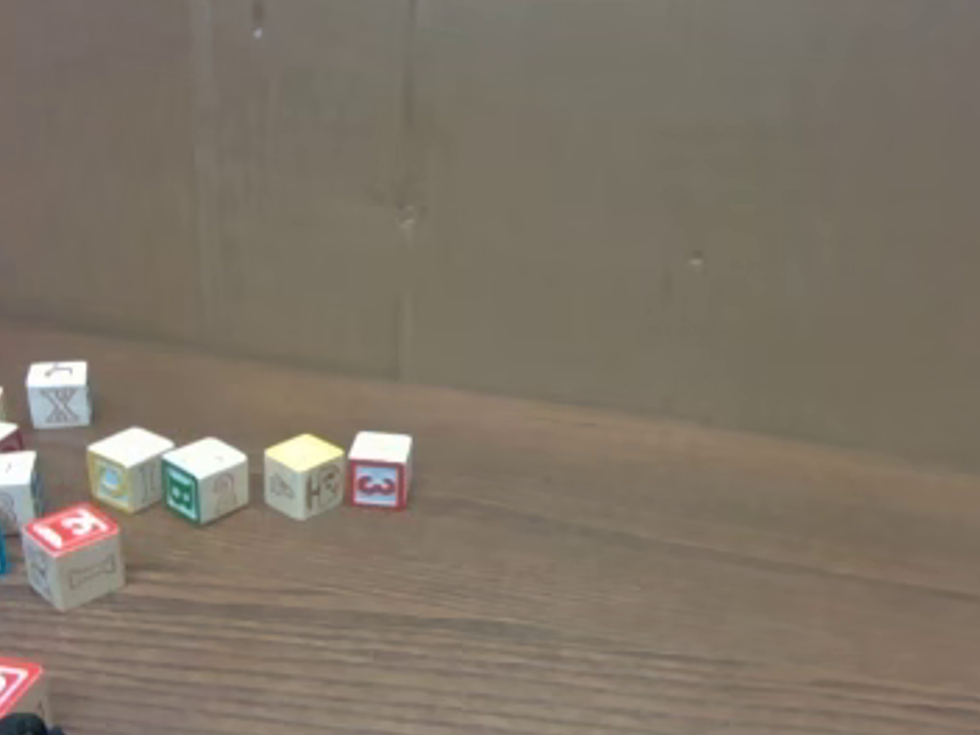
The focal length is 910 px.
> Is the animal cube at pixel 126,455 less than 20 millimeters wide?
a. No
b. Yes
a.
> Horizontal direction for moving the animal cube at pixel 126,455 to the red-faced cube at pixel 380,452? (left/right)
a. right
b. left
a.
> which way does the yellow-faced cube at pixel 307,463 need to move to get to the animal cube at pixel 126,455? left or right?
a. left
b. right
a.
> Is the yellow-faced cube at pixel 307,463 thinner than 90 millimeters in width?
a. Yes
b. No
a.
